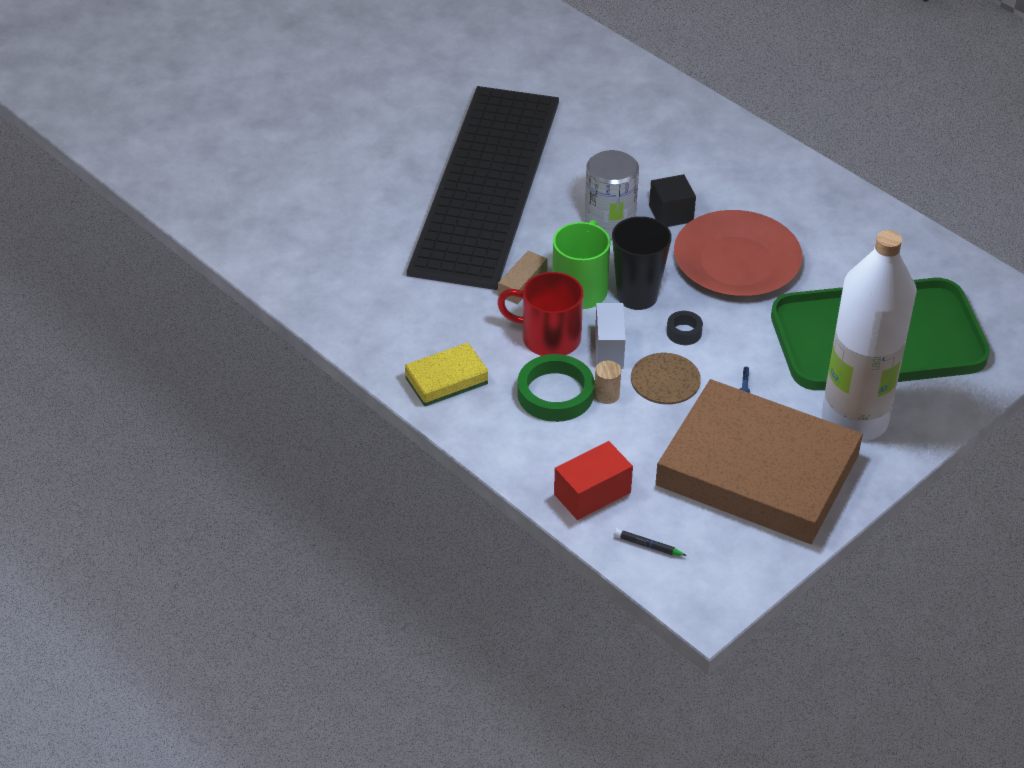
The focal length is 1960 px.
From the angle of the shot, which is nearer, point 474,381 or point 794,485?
point 794,485

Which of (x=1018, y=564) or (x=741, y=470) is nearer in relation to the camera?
(x=741, y=470)

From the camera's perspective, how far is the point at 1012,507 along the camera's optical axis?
3.376m

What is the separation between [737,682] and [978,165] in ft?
4.669

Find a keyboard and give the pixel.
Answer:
(484, 189)

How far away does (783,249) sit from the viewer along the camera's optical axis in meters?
2.776

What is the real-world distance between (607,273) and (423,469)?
0.846 metres

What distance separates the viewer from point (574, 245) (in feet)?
8.921

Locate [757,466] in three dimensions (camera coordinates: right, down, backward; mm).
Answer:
(306, 103, -2447)

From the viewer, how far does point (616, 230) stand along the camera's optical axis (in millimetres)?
2658

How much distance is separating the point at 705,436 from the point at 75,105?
1170mm

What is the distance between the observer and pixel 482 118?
9.764 ft

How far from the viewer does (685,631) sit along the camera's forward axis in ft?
7.612

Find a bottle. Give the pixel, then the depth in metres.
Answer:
(870, 340), 2.405 metres

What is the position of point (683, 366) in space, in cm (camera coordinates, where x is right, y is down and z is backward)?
(22.9, -2.3, -262.3)

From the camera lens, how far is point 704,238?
2796mm

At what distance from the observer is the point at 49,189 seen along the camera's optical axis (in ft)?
12.954

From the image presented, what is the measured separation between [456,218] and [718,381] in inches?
18.49

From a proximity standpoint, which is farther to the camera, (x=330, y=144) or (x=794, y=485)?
(x=330, y=144)
